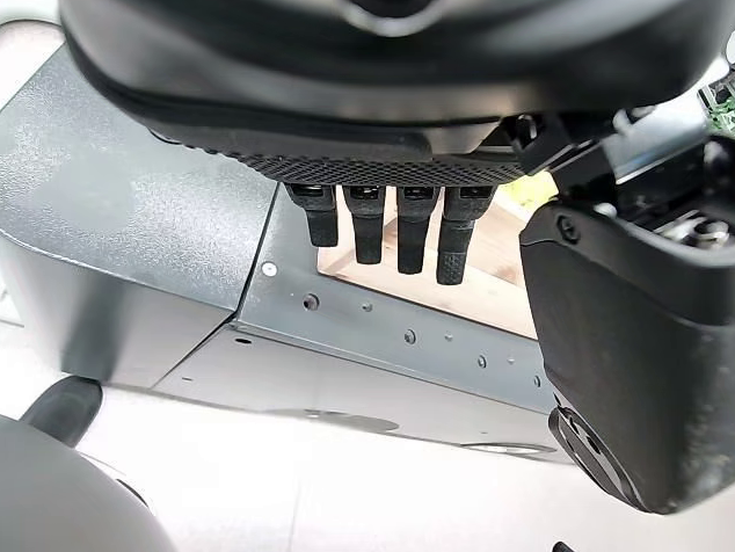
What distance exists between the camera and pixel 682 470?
69mm

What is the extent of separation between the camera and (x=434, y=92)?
5.2 cm

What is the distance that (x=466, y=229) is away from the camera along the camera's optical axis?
0.470 feet

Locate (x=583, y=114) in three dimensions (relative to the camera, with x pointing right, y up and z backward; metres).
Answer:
(0.038, 0.029, -0.061)

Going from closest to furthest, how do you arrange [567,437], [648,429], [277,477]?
[648,429], [567,437], [277,477]

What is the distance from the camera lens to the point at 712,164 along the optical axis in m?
0.059

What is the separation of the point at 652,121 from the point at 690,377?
47 mm

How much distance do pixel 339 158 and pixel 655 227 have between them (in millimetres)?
59

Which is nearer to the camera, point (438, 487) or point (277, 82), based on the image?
point (277, 82)

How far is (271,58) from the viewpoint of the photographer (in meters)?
0.050

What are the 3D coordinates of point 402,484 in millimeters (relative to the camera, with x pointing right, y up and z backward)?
(65, -378, -623)

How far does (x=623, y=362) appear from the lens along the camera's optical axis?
68 mm

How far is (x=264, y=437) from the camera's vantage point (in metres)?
0.546

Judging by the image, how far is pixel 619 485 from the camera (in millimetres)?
88

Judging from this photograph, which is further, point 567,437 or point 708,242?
point 567,437

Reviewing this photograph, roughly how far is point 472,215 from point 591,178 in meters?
0.062

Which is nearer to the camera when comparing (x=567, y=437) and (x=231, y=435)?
(x=567, y=437)

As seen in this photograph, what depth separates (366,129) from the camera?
0.060 meters

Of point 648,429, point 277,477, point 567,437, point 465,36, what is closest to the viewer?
point 465,36

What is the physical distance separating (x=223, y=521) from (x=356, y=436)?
22.7cm

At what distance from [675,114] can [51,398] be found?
0.608 m

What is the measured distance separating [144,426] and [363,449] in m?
0.339

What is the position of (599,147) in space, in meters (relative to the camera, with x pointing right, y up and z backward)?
(0.043, 0.024, -0.063)
